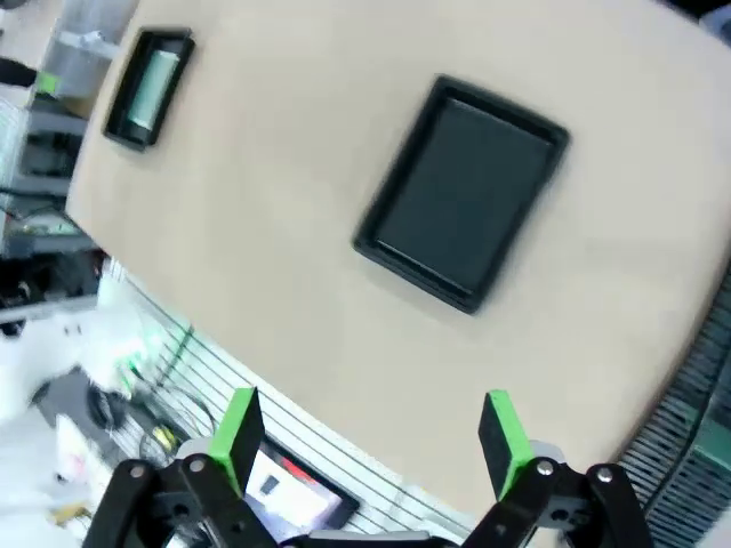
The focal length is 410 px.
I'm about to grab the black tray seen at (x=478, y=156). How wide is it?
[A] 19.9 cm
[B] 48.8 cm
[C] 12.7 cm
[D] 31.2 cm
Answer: C
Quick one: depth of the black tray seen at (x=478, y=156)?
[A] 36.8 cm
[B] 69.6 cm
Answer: A
